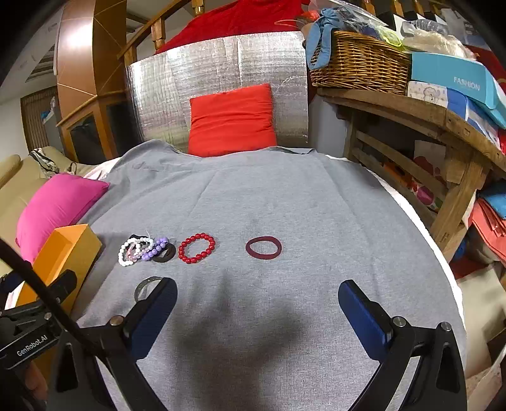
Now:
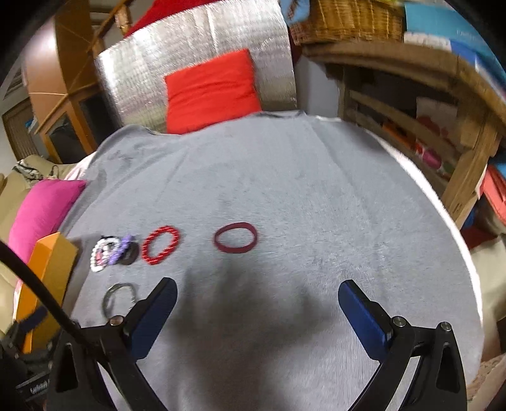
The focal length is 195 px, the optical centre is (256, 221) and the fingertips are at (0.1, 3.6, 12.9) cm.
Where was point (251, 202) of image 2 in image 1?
[275, 222]
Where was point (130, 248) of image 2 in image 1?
[166, 248]
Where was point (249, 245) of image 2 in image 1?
[274, 254]
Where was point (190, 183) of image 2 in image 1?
[220, 202]
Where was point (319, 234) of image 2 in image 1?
[328, 249]
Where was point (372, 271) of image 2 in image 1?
[368, 276]
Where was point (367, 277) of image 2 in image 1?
[365, 280]
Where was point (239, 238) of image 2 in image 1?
[266, 248]
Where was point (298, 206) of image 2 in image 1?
[312, 228]
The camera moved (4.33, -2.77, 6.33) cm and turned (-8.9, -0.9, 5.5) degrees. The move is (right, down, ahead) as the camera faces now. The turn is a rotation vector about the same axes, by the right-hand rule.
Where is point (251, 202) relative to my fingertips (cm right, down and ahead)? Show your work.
In image 1: (275, 222)
Lens distortion: small
Corrected for the turn = (275, 222) rotated by (8.9, 0.9, -5.5) degrees = (277, 189)
Parallax in x = 277 − 251 = 26 px
Pixels from centre = 277 − 256 = 21 px
Depth = (focal length × move right − pixels from centre × move ahead) / parallax = (195 × 4.33 − 21 × 6.33) / 26 = (844.35 − 132.93) / 26 = 711.42 / 26 = 27.4 cm
Right of the camera = (x − centre x) × depth / focal length = (251 − 256) × 27.4 / 195 = -0.7 cm
Down from the camera = (y − centre y) × depth / focal length = (202 − 221) × 27.4 / 195 = -2.7 cm
Offset = (right, down, depth) − fingertips = (-0.7, -2.7, 27.4) − (0.1, 3.6, 12.9) = (-0.8, -6.3, 14.5) cm
Between the fingers? no
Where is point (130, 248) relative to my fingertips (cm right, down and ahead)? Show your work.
In image 1: (166, 248)
Lens distortion: too large to triangulate
Depth by eye ≈ 24.2 cm
Right of the camera ≈ -18.6 cm
Down from the camera ≈ 4.0 cm
Offset = (right, down, depth) − fingertips = (-18.6, 4.0, 24.2) − (0.1, 3.6, 12.9) = (-18.7, 0.4, 11.3) cm
Between the fingers? no
